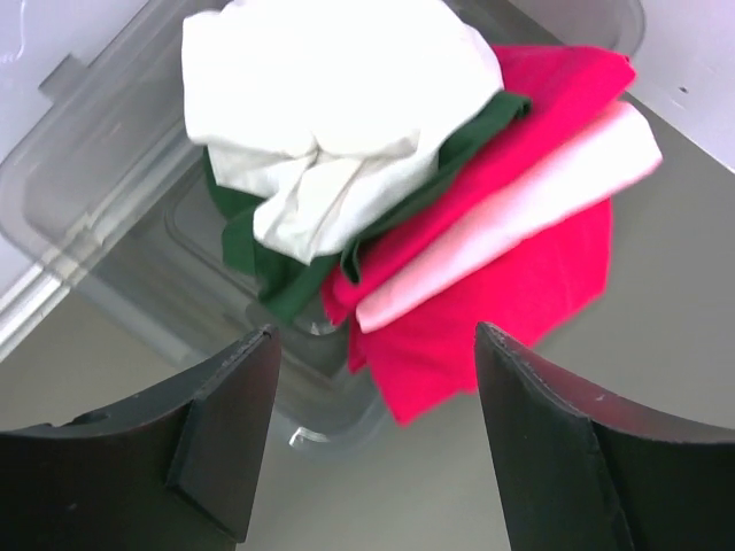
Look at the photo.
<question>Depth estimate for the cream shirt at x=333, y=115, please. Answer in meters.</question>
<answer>Roughly 0.309 meters from the viewpoint.</answer>
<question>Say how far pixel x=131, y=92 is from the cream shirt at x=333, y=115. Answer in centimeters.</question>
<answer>Straight line: 17.5 centimeters.</answer>
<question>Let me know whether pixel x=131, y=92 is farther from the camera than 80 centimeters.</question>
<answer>No</answer>
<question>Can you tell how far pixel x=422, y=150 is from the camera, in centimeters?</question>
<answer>About 26.7 centimeters from the camera.</answer>
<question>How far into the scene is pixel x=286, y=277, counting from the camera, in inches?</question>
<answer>The camera is 13.4 inches from pixel x=286, y=277.</answer>
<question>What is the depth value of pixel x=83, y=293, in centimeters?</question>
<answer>Roughly 28.5 centimeters.</answer>
